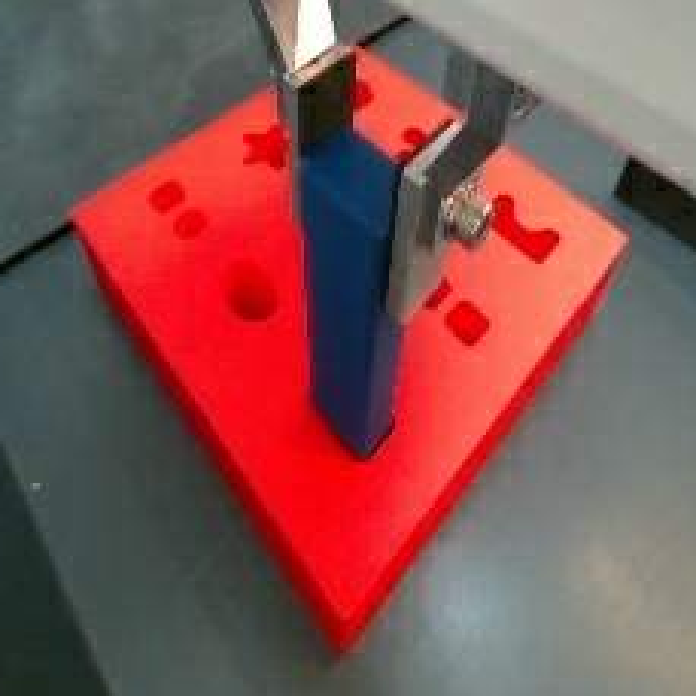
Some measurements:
lens-to-slim blue bar @ <348, 299> distance: 0.148 m
the flat red block @ <180, 329> range from camera: 0.230 m
the slim blue bar @ <348, 299> to the surface at <4, 630> dist: 0.171 m
3D distance between the surface at <180, 138> and the surface at <214, 518>: 0.233 m
depth to the surface at <180, 138>: 0.362 m
the surface at <348, 542> depth from viewpoint: 0.186 m
